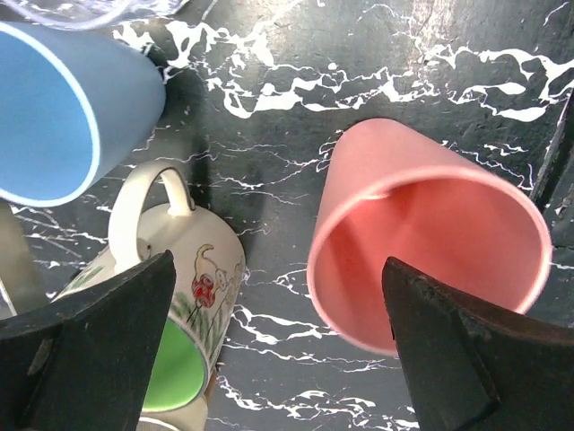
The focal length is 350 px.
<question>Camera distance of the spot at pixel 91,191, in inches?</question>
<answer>Around 11 in.</answer>
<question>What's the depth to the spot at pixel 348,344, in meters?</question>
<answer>Around 0.33 m.</answer>
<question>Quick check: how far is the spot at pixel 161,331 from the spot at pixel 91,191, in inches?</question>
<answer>Around 8 in.</answer>
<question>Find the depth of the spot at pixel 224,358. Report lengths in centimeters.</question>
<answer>Around 36 cm.</answer>
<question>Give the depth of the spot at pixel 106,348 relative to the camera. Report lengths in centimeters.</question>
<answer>Around 9 cm.</answer>
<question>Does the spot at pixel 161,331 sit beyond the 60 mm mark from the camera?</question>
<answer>Yes.</answer>
